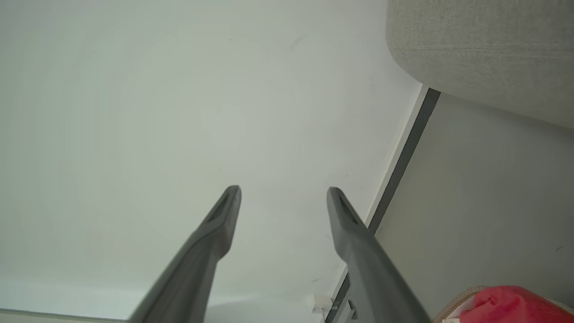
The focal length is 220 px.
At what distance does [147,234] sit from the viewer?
0.793 meters

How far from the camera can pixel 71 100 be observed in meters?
0.553

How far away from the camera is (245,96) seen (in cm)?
58.2

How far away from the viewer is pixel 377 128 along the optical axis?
0.654 meters

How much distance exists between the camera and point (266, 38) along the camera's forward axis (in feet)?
1.700

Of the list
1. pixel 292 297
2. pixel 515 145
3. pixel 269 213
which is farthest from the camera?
pixel 292 297

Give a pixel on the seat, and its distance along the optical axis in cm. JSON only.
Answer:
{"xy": [484, 49], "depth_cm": 17.8}

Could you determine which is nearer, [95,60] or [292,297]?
[95,60]

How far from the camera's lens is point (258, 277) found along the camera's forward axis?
958mm

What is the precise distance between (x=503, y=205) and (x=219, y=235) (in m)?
0.588

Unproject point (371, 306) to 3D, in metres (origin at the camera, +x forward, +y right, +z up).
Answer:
(0.061, 0.024, -0.036)

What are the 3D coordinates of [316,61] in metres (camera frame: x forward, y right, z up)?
(0.550, 0.078, 0.300)

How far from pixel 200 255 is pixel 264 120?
58.0 centimetres

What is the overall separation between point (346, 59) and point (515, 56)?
17.79 inches

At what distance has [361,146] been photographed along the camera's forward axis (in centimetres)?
67.9

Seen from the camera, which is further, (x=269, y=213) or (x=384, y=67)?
(x=269, y=213)

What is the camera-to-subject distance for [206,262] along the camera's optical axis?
0.073 m

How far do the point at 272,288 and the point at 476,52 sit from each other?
1.051 meters
